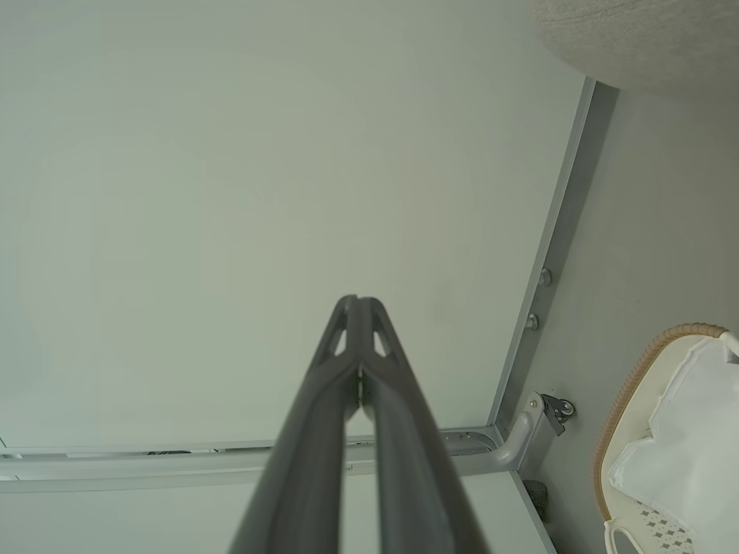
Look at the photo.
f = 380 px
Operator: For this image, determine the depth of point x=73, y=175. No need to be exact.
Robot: 54 cm
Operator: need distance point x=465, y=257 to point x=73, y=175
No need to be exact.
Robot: 66 cm
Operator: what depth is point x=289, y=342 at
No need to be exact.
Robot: 75 cm
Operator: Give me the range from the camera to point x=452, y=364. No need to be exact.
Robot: 83 cm
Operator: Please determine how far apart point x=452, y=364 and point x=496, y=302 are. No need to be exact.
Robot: 17 cm
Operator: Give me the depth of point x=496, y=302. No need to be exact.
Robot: 76 cm
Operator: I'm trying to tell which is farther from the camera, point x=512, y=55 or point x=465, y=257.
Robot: point x=465, y=257
